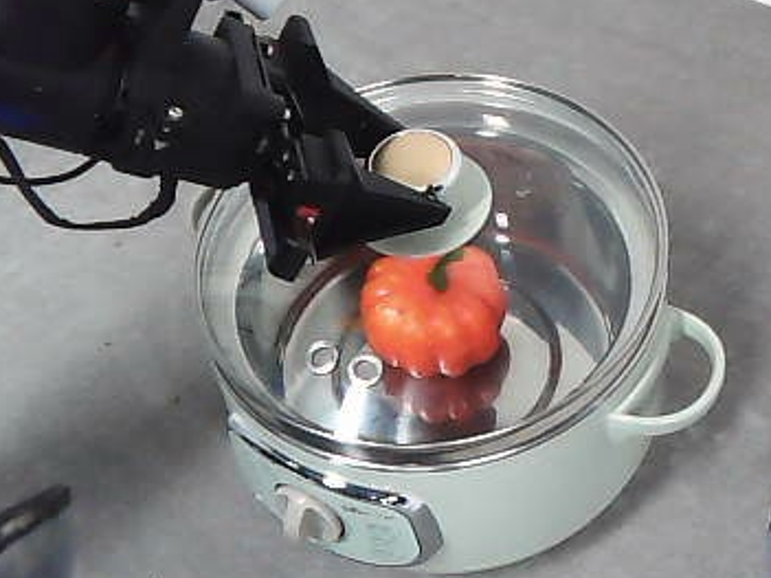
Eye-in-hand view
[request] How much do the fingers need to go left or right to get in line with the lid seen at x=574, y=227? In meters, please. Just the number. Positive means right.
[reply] 0.084
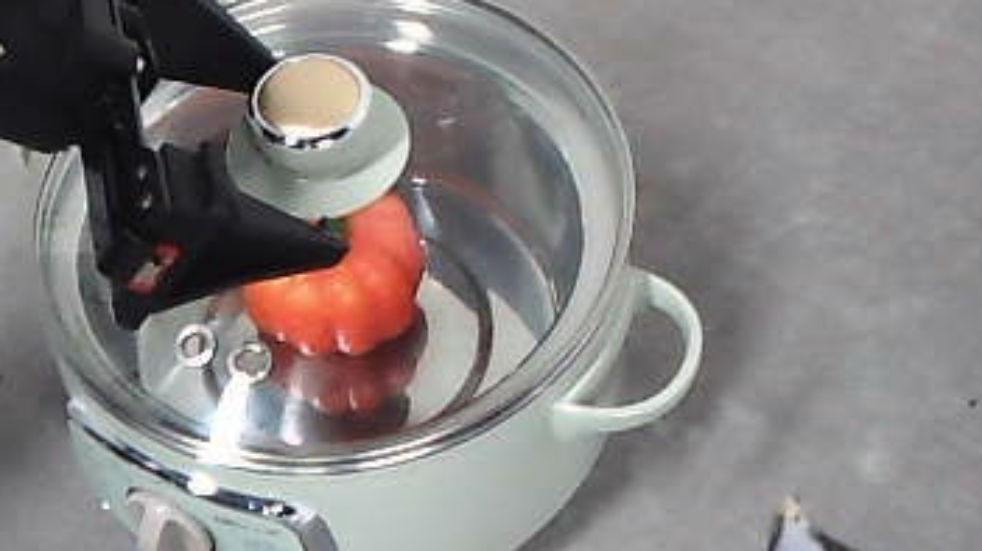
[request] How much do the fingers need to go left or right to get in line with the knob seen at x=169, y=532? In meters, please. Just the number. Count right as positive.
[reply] -0.059
